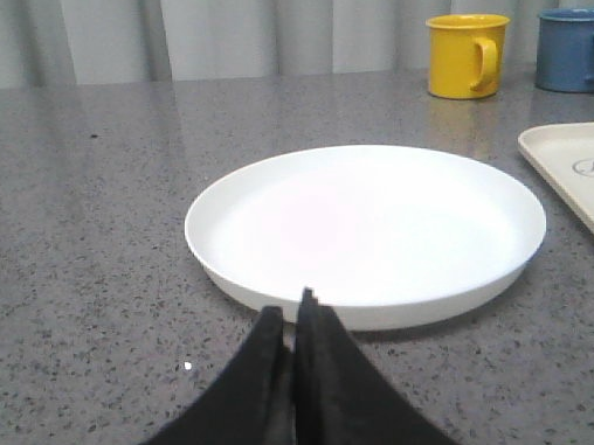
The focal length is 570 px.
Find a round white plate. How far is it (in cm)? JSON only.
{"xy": [364, 231], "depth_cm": 31.7}
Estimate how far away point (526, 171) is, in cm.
38.5
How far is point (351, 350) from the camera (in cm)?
9.4
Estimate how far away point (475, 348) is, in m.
0.225
